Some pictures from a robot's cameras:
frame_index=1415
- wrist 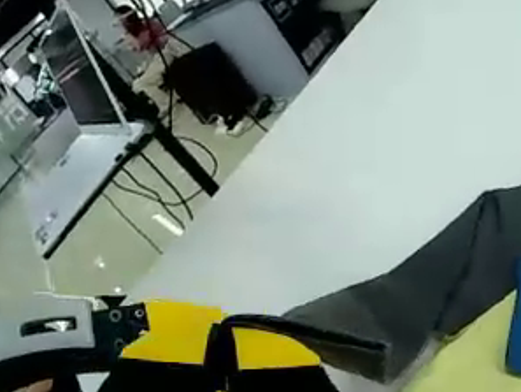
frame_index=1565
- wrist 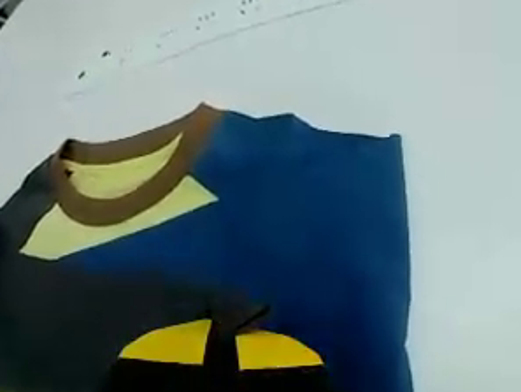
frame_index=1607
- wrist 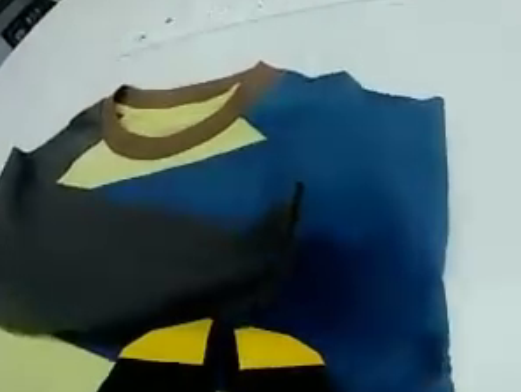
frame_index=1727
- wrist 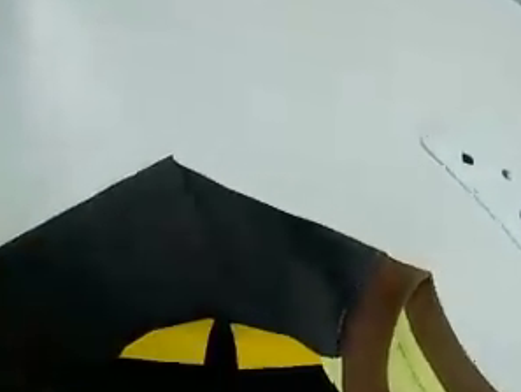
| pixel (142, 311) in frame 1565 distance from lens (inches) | 6.7 |
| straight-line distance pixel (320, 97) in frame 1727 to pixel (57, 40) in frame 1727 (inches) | 8.0 |
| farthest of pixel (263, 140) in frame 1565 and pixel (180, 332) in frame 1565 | pixel (263, 140) in frame 1565 |
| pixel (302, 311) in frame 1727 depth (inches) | 5.6 |
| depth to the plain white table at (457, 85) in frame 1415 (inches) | 16.1 |
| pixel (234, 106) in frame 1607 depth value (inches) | 9.0 |
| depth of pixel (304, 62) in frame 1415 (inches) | 82.4 |
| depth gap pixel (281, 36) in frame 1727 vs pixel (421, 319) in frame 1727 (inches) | 5.0 |
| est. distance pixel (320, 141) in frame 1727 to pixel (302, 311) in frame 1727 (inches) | 4.0 |
